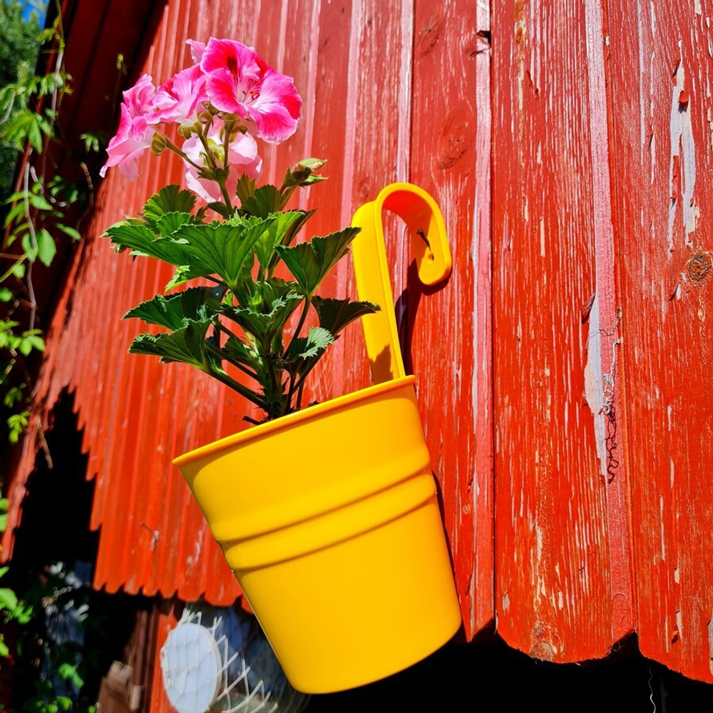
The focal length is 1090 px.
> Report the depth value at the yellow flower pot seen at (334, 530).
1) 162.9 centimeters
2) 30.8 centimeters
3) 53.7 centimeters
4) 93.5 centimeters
3)
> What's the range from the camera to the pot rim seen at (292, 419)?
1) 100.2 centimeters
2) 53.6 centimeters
2)
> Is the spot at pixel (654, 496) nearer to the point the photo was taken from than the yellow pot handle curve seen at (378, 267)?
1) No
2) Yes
2)
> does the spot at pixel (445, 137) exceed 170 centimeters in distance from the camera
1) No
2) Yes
1)
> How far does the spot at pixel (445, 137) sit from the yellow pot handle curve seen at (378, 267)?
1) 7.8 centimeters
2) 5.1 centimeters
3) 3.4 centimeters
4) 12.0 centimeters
4)
